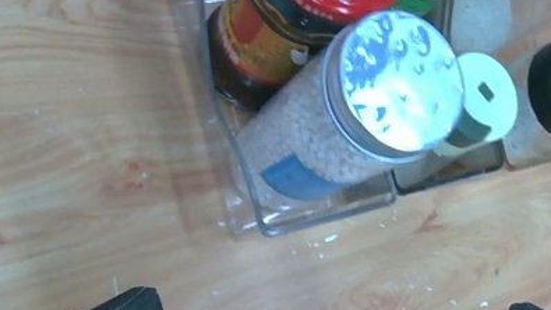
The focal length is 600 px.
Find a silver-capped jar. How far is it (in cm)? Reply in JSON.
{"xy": [364, 109], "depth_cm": 22.4}
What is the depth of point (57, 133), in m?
0.320
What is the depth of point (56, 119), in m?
0.321
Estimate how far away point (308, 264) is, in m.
0.373
